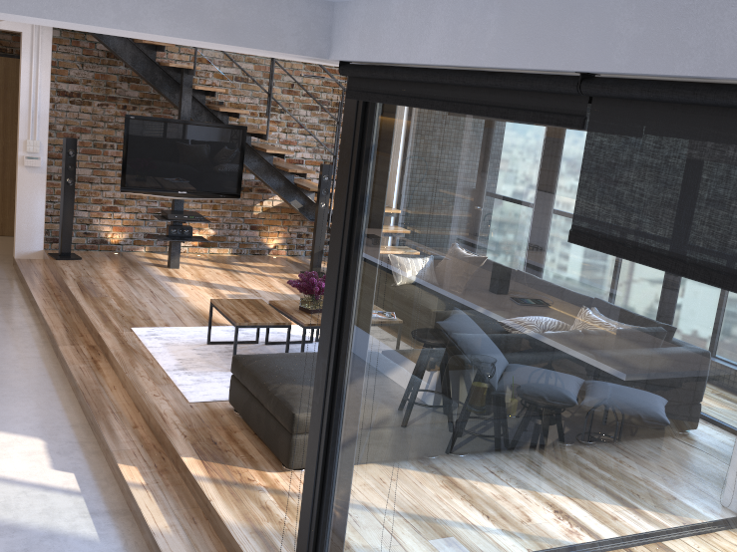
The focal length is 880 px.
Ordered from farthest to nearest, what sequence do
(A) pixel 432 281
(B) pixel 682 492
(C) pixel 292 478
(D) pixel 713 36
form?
1. (C) pixel 292 478
2. (A) pixel 432 281
3. (B) pixel 682 492
4. (D) pixel 713 36

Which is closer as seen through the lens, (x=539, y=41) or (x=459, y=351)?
(x=539, y=41)

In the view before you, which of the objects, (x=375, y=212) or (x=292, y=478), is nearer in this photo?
(x=375, y=212)

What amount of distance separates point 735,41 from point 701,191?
0.28 metres

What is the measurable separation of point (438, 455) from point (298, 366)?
2560 millimetres

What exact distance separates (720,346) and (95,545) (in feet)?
10.6

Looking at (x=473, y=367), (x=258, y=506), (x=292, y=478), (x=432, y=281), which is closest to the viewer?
(x=473, y=367)

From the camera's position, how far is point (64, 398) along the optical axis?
5798 mm

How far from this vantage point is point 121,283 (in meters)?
8.20

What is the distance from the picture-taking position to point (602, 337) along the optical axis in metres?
2.02

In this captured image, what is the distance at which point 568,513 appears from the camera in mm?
2111

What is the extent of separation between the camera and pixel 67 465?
4829 millimetres

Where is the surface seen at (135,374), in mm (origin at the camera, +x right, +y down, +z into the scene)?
(-1526, 643, 5808)

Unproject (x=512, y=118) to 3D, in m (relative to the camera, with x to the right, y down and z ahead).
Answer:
(0.35, -0.39, 2.16)

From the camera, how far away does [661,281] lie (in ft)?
6.10

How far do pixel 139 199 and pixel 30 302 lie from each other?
2.00m

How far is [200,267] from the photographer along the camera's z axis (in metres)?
9.30

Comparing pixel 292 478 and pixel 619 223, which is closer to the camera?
pixel 619 223

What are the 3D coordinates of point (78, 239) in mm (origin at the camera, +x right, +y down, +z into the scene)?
(-3056, -383, 9382)

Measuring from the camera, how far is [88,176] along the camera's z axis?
9286 millimetres

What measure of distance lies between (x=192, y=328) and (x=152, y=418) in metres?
1.88

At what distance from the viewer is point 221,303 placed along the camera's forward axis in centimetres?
646

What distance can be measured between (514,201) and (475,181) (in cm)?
20
